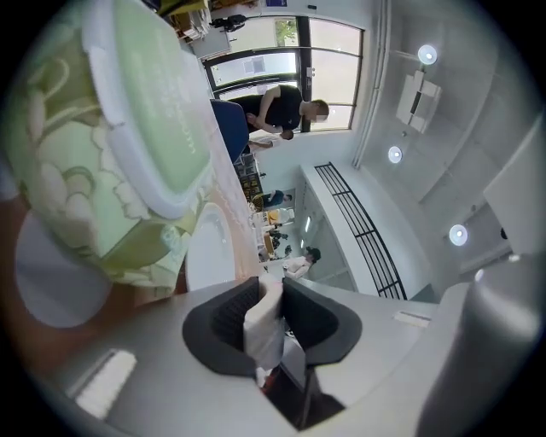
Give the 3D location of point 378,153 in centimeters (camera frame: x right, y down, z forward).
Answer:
(369.4, -223.2, 352.5)

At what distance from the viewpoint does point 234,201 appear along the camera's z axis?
0.35 metres

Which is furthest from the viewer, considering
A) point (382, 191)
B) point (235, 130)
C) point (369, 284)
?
point (382, 191)

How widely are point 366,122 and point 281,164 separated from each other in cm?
334.6

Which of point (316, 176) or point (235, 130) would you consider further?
point (316, 176)

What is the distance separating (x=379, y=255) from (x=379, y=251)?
0.390 ft

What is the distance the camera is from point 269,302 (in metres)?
0.08

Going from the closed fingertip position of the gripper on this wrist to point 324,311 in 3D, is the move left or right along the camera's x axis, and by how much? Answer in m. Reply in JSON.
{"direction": "right", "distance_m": 0.018}

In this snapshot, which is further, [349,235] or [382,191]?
[382,191]

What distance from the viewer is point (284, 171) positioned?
15.288 ft

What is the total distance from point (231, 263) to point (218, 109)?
73.1 centimetres

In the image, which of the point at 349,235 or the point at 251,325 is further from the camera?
the point at 349,235

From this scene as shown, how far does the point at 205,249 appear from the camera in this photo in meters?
0.15

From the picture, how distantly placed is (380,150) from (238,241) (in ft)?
17.72

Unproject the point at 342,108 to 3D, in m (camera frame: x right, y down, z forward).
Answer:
(2.253, -3.514, 3.169)

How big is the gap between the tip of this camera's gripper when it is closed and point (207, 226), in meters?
0.13

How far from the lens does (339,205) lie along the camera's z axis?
12.435 feet

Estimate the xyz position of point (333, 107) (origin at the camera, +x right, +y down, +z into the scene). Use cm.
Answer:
(189.5, -344.6, 315.0)

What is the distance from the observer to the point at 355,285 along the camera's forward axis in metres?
2.54

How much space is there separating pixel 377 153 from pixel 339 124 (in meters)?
1.68

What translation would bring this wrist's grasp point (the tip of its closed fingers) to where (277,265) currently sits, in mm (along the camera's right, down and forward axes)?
(20, 253, 674)

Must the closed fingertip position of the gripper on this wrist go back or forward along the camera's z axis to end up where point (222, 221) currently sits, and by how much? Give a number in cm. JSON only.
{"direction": "forward", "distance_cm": 9.9}

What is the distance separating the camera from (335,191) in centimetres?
407.6

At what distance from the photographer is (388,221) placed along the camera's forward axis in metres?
3.08

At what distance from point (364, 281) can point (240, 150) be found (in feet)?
11.56

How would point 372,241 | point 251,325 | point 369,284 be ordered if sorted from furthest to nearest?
point 372,241 → point 369,284 → point 251,325

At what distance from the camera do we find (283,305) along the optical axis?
0.304ft
